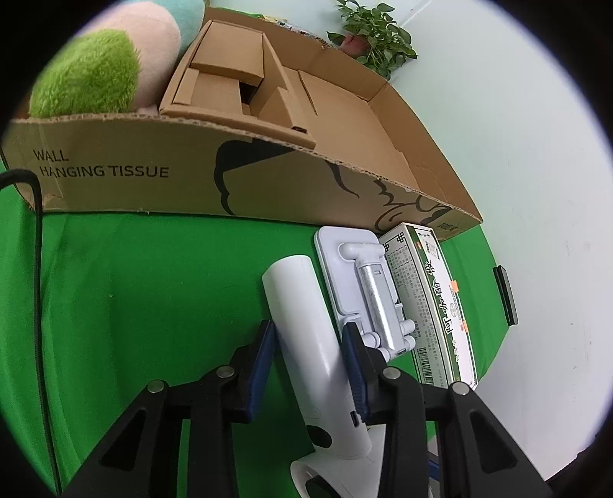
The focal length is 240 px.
Question: Need to know if pixel [213, 343] is further from the camera than the white phone stand at [356, 280].
Answer: no

Question: How far is the open cardboard box at [238, 180] from me, looking through this camera?
Answer: 0.111m

Question: Depth reading at the smaller brown box at [230, 72]?
Answer: 0.147m

Question: please estimate depth for the long green-and-white medicine box at [429, 303]
Answer: 0.177m

Question: I'd like to know the distance between the white phone stand at [356, 280] and the smaller brown box at [230, 72].
Answer: 0.209m

Question: At what distance from the camera does pixel [274, 229] appear?
Answer: 0.163m

